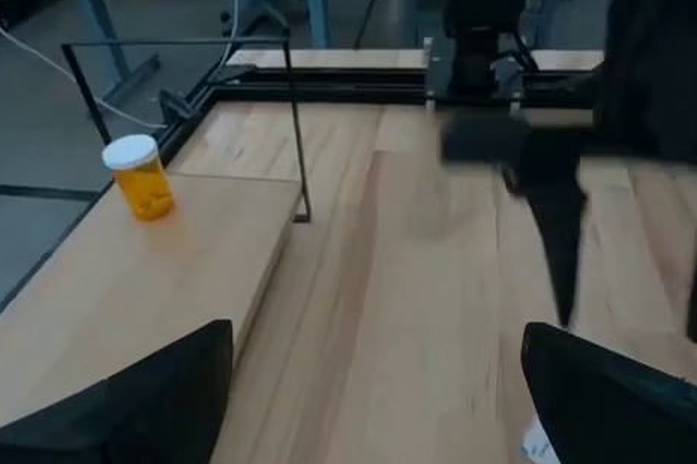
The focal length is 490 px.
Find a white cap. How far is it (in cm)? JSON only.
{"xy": [132, 151], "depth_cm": 40.4}
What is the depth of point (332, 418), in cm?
34.4
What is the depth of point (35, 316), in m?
0.370
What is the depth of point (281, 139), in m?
0.624
